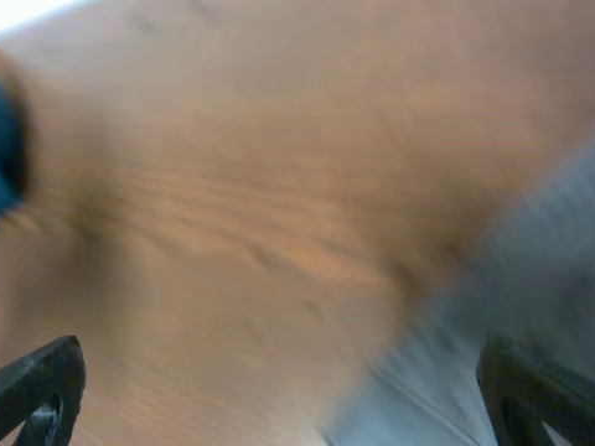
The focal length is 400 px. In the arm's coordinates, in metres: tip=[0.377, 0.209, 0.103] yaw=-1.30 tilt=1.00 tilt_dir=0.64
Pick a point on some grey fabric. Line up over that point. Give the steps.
Grey fabric: pixel (567, 284)
Going straight down, the gripper lands at: (398, 397)
Offset right in the picture ≈ 0.075 m
Offset up in the picture ≈ 0.041 m
Picture right, in the arm's axes = (cos(yaw), sin(yaw)) = (cos(-1.30), sin(-1.30)) = (0.267, -0.964)
Picture up, in the arm's axes = (-sin(yaw), cos(yaw)) = (0.964, 0.267)
Move = offset right × picture right + offset up × picture up = 0.075 × (0.267, -0.964) + 0.041 × (0.964, 0.267) = (0.060, -0.061) m
Target = tip + move = (0.377, 0.209) + (0.060, -0.061) = (0.437, 0.148) m
Length of the move = √(0.060² + (-0.061)²) = 0.086 m
Already lined up (within 0.02 m)? 0.086 ≥ 0.02, so no
